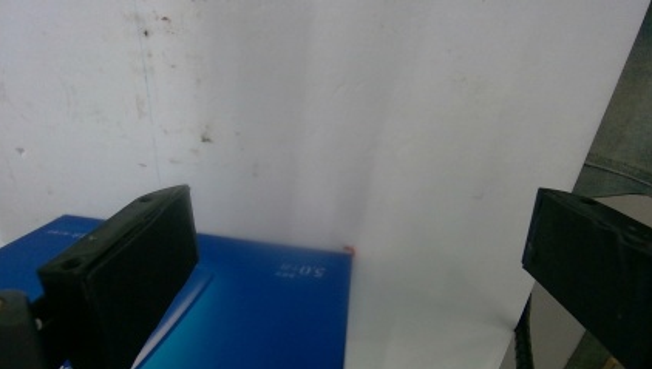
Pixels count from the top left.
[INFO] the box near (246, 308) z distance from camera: 20.5cm
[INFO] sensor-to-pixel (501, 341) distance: 28.1cm
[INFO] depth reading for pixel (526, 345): 27.8cm
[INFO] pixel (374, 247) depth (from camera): 25.8cm
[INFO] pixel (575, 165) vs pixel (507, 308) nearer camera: pixel (575, 165)
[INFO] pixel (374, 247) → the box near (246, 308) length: 10.5cm
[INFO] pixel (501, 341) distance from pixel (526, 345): 1.9cm
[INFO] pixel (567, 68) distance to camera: 19.8cm
